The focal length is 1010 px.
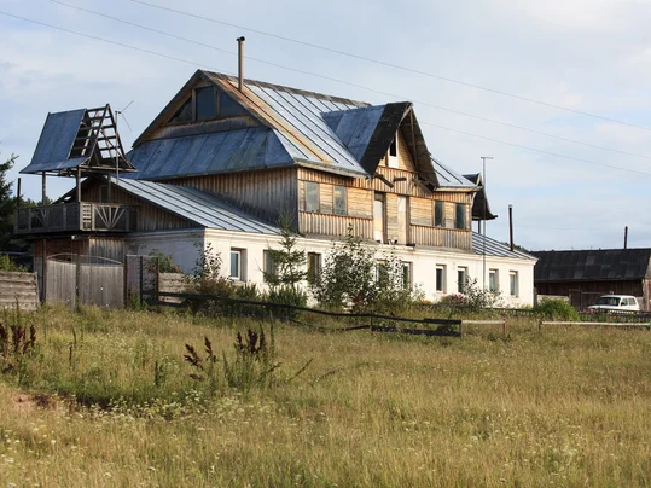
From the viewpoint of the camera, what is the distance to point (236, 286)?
3432 cm

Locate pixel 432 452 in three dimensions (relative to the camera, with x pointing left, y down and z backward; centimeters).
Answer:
(-113, 218, -1054)

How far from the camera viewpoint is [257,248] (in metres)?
38.1

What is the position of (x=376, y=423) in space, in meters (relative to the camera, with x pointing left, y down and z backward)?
(-0.64, 2.26, -12.68)

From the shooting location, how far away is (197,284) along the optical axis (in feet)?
108

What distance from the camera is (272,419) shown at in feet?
42.8

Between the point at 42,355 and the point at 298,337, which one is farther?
the point at 298,337

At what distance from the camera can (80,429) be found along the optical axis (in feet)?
38.1

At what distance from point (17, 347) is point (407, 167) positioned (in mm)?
32243

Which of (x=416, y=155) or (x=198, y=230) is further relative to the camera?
(x=416, y=155)

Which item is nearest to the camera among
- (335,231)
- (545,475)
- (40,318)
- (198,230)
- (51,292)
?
(545,475)

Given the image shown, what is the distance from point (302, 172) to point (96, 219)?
864 cm

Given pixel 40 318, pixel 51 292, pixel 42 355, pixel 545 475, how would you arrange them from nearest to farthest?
1. pixel 545 475
2. pixel 42 355
3. pixel 40 318
4. pixel 51 292

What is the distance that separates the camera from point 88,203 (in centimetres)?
3697

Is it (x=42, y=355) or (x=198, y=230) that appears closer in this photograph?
(x=42, y=355)

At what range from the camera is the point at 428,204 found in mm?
47627

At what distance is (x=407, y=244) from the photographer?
46.0m

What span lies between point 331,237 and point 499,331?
14366mm

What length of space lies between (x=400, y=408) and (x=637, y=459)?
154 inches

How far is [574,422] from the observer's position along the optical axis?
1384 centimetres

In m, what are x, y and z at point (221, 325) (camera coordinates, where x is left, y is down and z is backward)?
(2.82, 2.22, -27.33)

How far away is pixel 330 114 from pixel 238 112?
592 cm

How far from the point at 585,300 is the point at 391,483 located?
192 feet
